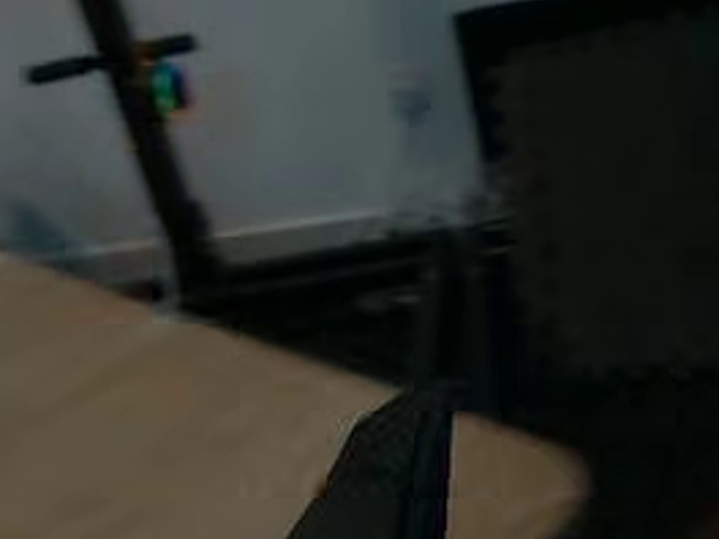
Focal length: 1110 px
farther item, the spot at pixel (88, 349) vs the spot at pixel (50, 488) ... The spot at pixel (88, 349)
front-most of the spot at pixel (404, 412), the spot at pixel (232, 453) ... The spot at pixel (404, 412)
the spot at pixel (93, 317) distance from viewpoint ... 542 mm
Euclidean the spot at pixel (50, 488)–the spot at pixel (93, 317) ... 136 mm
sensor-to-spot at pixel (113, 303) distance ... 558 mm
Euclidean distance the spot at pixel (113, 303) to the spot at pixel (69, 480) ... 149 mm
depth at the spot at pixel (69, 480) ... 422 mm
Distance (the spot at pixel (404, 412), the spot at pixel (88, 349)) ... 437 mm
